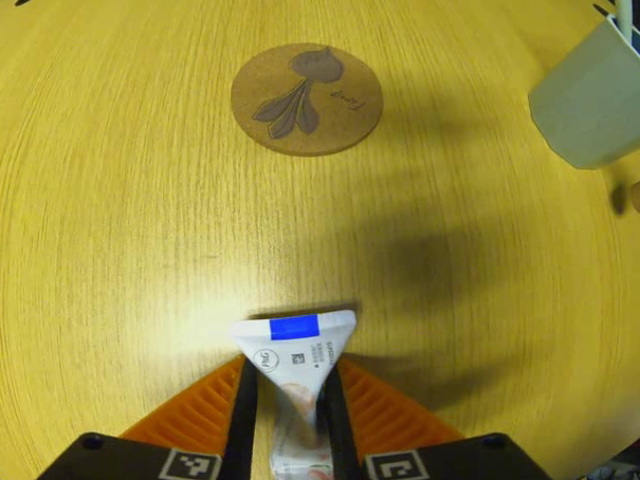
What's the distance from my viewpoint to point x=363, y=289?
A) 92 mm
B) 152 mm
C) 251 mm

B

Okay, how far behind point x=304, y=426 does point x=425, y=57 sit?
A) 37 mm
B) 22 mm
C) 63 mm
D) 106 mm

C

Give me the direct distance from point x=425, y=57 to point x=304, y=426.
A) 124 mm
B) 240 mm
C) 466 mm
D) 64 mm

B

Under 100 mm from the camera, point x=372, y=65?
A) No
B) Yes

A

